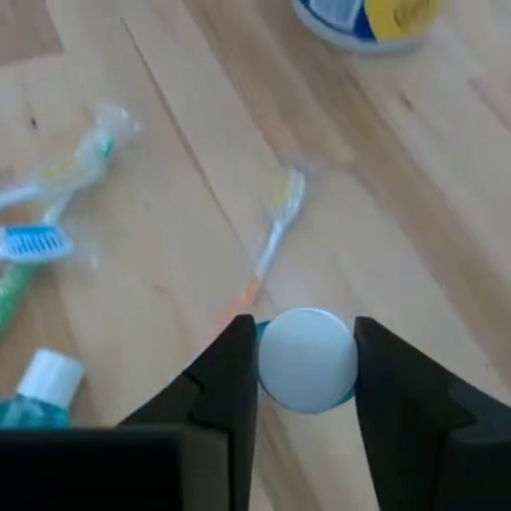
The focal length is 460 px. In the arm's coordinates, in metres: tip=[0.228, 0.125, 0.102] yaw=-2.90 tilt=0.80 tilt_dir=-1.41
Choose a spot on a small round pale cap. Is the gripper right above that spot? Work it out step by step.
Small round pale cap: at (307, 361)
Where the gripper would land: (306, 335)
Error right in the image ≈ -0.003 m
Error up in the image ≈ -0.008 m
Image right, in the arm's axes = (cos(yaw), sin(yaw)) = (cos(-2.90), sin(-2.90)) = (-0.971, -0.239)
Image up, in the arm's axes = (-sin(yaw), cos(yaw)) = (0.239, -0.971)
Move = error right × image right + error up × image up = -0.003 × (-0.971, -0.239) + (-0.008) × (0.239, -0.971) = (0.001, 0.008) m
Goal = tip + move = (0.228, 0.125) + (0.001, 0.008) = (0.229, 0.133) m
Length of the move = √(0.001² + 0.008²) = 0.008 m
Lined up (within 0.02 m)? 0.008 < 0.02, so yes
